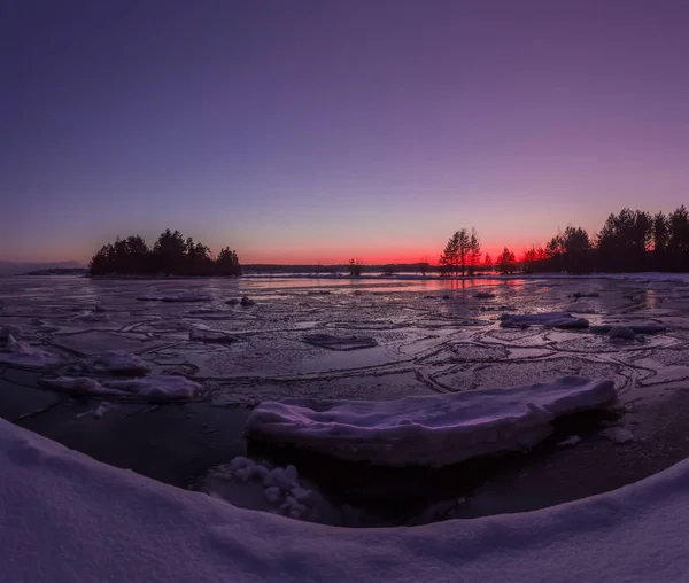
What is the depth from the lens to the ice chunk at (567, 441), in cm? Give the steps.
Edge pixels: (557, 443), (581, 439)
True span across the view ≈ 23.8 cm
Apparent span = √((581 - 557)² + (443 - 439)²) = 24 px
Focal length ≈ 420 px
Depth = focal length × true span / apparent span = 420 × 23.8 / 24 = 416.5 cm
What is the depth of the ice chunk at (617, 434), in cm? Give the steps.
Edge pixels: (601, 431), (633, 438)
True span across the view ≈ 31.8 cm
Apparent span = √((633 - 601)² + (438 - 431)²) = 33 px
Depth = focal length × true span / apparent span = 420 × 31.8 / 33 = 404.7 cm
